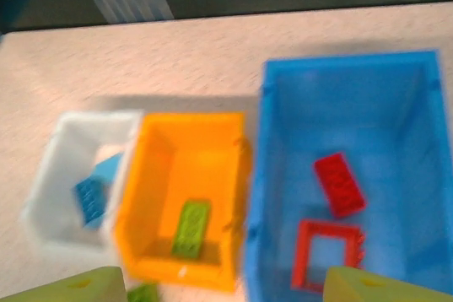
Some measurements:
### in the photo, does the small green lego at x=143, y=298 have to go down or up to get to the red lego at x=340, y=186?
up

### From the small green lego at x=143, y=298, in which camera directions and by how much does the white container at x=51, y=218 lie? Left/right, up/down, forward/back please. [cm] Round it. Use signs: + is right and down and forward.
(-13, -8, 5)

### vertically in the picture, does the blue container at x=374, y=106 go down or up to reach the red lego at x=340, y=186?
down

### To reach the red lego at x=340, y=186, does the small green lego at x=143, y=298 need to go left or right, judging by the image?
right

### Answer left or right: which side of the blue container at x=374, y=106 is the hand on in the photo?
left

